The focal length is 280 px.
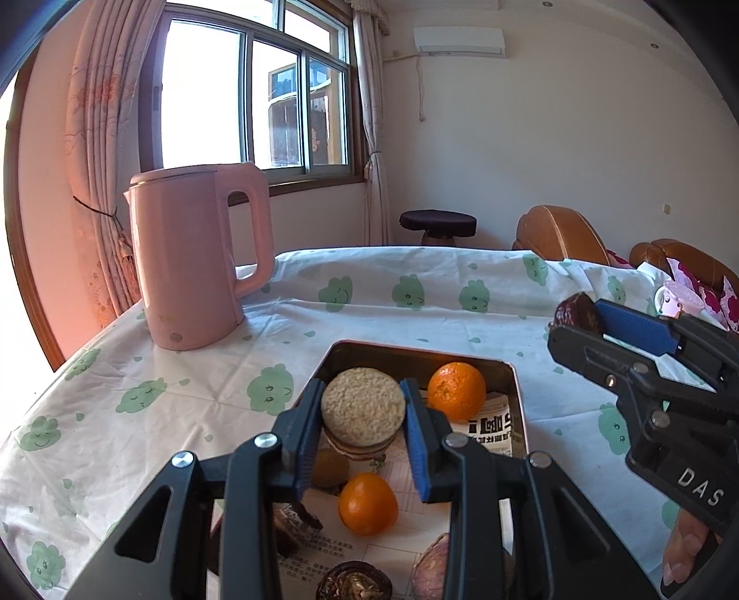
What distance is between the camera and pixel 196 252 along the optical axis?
0.274m

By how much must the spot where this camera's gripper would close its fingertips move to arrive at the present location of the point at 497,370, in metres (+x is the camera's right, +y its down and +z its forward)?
(0.108, 0.009, 0.074)

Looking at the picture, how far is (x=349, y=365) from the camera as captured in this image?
0.248 m

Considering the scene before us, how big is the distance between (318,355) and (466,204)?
238.2 cm

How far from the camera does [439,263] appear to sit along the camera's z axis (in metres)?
0.389

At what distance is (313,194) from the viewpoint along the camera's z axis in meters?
1.655

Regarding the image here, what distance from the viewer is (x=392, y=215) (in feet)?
8.202

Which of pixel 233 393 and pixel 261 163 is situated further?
pixel 261 163

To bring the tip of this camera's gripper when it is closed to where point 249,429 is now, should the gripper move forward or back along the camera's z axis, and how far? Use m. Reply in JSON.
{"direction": "forward", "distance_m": 0.072}

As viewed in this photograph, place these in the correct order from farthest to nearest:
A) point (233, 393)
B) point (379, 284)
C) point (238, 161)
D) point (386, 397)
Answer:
point (238, 161) → point (379, 284) → point (233, 393) → point (386, 397)

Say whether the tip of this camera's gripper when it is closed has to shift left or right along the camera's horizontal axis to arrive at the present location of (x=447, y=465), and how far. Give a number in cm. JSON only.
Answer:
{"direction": "right", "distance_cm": 2.6}

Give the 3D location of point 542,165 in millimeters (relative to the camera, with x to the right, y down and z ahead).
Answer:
(1520, -1270, 1765)

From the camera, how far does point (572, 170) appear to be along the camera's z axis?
165.1 centimetres

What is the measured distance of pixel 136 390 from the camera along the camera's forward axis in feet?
0.751

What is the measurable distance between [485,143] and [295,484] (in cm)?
259.9

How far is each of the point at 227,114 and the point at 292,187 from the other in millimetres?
579

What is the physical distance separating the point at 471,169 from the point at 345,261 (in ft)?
7.409

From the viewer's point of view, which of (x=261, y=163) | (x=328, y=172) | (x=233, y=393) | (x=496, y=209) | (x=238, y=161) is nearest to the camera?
(x=233, y=393)

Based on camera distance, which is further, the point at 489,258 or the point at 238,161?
the point at 238,161

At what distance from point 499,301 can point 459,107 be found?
2.390 m

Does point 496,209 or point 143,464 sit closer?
point 143,464

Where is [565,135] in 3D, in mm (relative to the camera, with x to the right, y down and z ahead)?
(1707, -1515, 1534)

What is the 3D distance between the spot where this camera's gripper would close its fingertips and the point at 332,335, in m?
0.193

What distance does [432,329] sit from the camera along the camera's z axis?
12.81 inches

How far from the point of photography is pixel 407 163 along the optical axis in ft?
7.349

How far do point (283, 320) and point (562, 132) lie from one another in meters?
2.638

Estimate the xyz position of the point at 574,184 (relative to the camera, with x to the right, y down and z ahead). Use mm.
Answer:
(1814, -1120, 1698)
